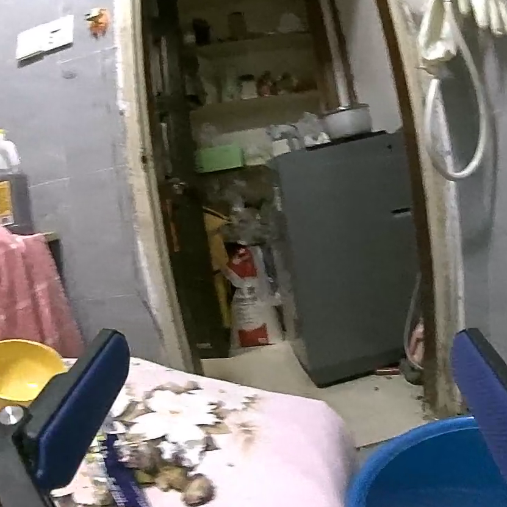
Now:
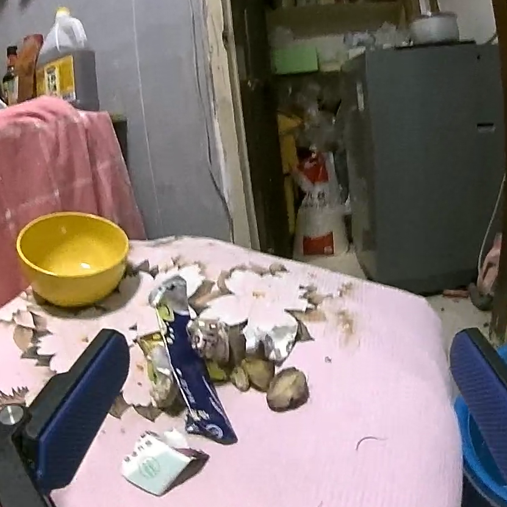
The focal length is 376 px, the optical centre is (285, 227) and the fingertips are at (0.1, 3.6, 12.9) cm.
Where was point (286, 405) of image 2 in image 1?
[197, 502]
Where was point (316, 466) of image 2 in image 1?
out of view
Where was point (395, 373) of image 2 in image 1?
[285, 473]
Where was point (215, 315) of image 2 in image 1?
[141, 429]
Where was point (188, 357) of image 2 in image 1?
[119, 468]
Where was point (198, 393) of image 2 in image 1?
[129, 495]
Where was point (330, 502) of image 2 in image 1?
out of view
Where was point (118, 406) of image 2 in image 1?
[70, 504]
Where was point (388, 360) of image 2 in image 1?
[280, 463]
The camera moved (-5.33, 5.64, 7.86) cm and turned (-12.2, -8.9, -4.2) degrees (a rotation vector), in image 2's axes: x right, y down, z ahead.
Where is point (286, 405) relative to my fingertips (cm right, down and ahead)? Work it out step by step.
In image 1: (197, 502)
Lens distortion: too large to triangulate
Estimated depth ≈ 25.8 cm
Right of the camera ≈ 0.1 cm
Down from the camera ≈ 13.3 cm
From the fingertips = (right, down, depth) − fingertips = (0.1, 13.3, 25.8) − (0.1, 3.6, 12.9) = (0.0, 9.7, 12.9) cm
If I closed now, would that point be between the fingertips? no
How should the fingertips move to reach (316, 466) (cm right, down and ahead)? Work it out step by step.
In image 1: out of view, so can't triangulate
Estimated depth ≈ 20.5 cm
Right of the camera ≈ 2.0 cm
Down from the camera ≈ 15.3 cm
From the fingertips = (right, down, depth) − fingertips = (2.0, 15.3, 20.5) − (0.1, 3.6, 12.9) = (1.9, 11.7, 7.6) cm
If I closed now, would that point be between the fingertips? no
